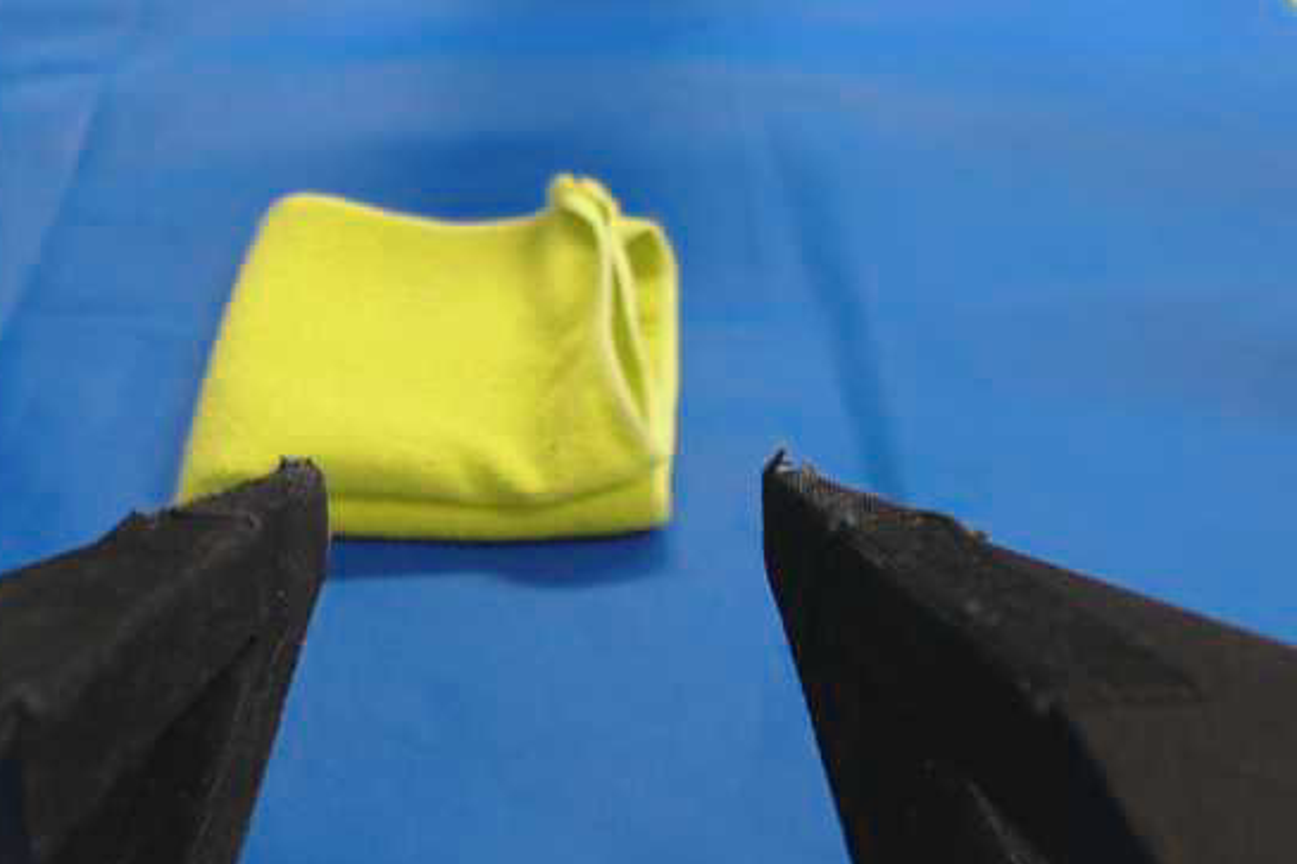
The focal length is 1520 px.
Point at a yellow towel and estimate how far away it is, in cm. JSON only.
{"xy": [474, 377], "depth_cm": 45.6}
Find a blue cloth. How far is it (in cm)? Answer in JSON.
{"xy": [955, 139], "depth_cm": 60.0}
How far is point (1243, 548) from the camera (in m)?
0.43
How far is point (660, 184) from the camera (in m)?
0.58
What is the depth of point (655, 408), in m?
0.46
